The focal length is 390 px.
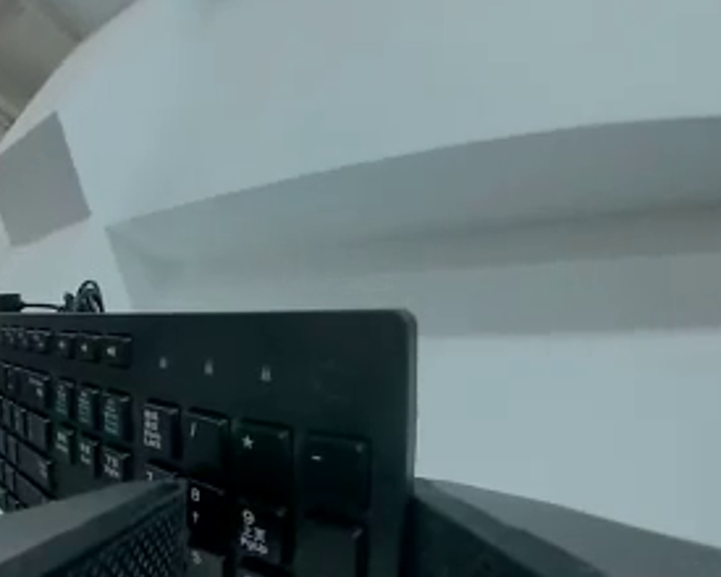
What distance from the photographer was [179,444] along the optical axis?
105mm

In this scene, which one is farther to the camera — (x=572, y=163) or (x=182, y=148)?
(x=182, y=148)

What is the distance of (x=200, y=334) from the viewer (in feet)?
0.349

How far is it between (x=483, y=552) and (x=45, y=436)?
0.540 feet

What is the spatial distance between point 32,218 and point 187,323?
0.852 m

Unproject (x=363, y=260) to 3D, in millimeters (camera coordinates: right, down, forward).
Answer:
(4, -40, 578)

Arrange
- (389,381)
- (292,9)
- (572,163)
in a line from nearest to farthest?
(389,381)
(572,163)
(292,9)

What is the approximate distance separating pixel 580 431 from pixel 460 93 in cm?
38.8

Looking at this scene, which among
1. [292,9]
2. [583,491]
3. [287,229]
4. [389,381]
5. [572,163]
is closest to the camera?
[389,381]

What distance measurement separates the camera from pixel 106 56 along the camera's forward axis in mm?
619

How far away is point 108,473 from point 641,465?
45.2cm

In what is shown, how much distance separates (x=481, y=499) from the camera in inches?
3.49

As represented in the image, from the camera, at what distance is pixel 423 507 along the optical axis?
91mm

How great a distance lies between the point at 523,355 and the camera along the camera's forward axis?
0.443 m

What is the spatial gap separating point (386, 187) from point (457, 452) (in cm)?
31.5

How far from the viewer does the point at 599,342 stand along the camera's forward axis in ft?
1.368

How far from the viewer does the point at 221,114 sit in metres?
0.612

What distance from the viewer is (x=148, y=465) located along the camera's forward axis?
10.8 centimetres

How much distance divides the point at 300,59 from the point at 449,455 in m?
0.622

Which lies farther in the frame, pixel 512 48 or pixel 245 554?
pixel 512 48

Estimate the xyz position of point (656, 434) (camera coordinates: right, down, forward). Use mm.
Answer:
(306, 146, 354)

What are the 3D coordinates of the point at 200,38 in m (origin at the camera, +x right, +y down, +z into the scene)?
(-0.389, -0.642, 0.850)
